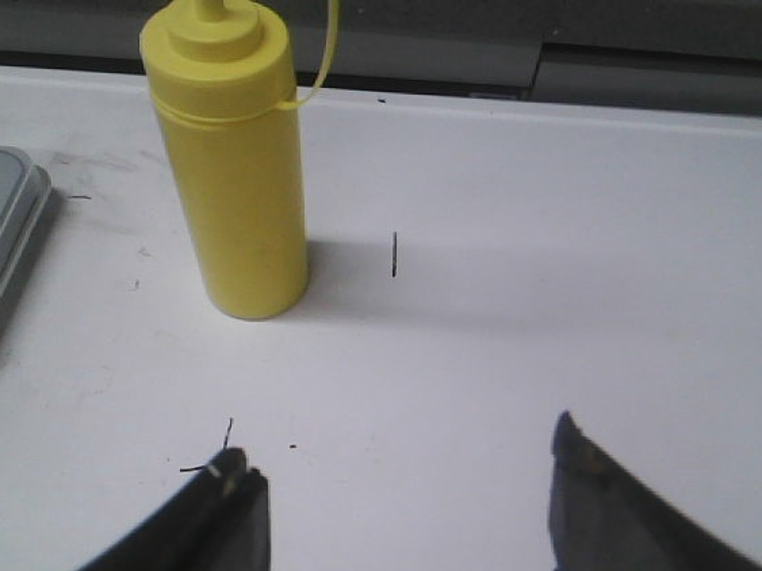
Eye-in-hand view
Q: Is the bottle at [230, 163] left or right of the gripper, and by how much, in centimeters? Count left as positive.
A: +7.5
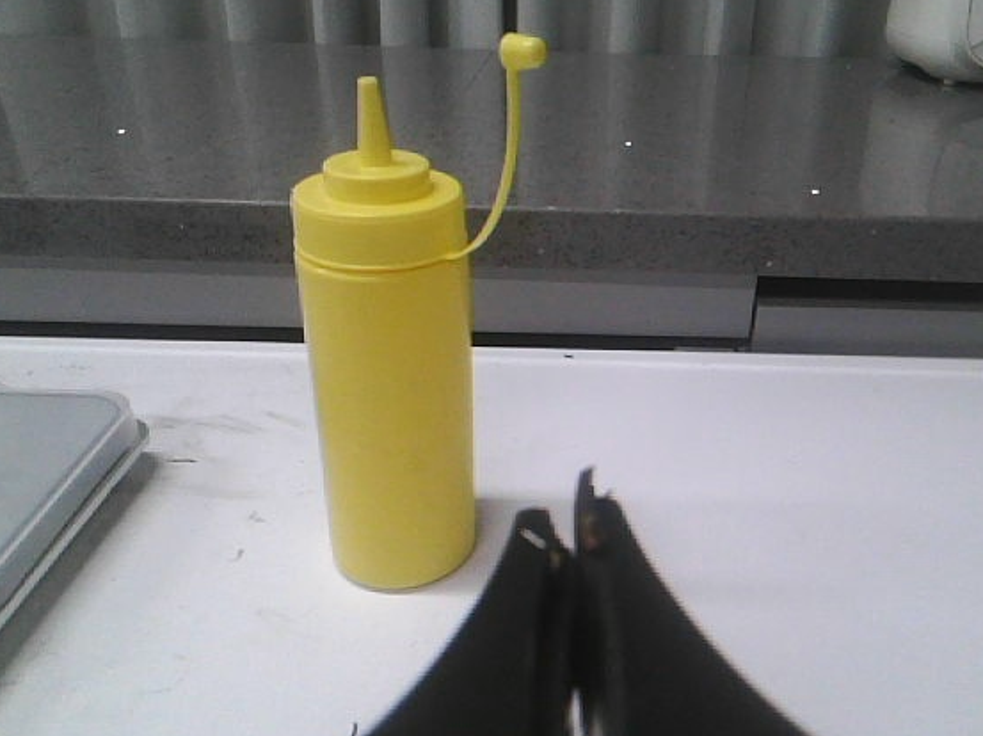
Q: Is the bottle at [384, 397] left or right of the gripper, and by how much, in centimeters? Count left as positive.
A: +6.6
